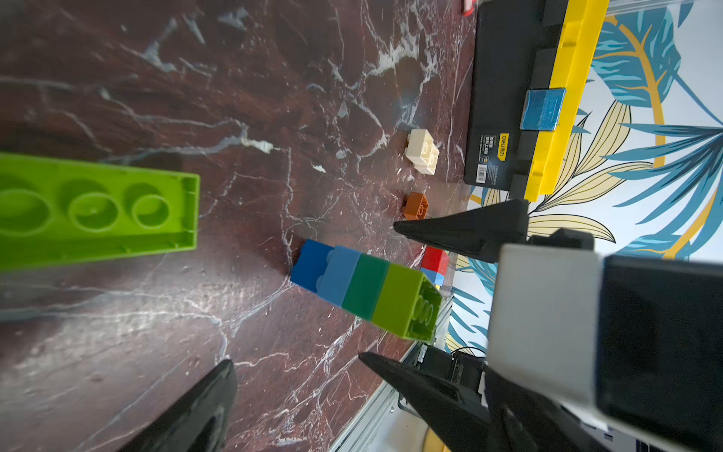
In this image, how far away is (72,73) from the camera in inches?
3.37

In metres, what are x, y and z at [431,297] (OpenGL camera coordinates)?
(0.042, -0.040, -0.150)

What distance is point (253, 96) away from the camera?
14.0 cm

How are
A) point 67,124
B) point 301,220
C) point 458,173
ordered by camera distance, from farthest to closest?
point 458,173 → point 301,220 → point 67,124

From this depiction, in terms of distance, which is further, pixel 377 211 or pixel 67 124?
pixel 377 211

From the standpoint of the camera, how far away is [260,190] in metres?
0.15

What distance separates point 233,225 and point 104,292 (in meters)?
0.06

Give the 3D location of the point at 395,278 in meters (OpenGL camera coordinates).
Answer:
(0.018, -0.026, -0.132)

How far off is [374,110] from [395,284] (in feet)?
0.56

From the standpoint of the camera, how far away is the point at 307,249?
184 mm

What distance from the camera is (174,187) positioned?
10.8 cm

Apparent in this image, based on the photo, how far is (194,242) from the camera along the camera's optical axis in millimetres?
115

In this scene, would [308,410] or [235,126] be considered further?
[308,410]

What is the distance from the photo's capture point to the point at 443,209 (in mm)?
518

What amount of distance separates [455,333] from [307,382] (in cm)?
72.5

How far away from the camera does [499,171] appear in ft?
1.81

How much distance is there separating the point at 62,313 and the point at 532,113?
1.997ft
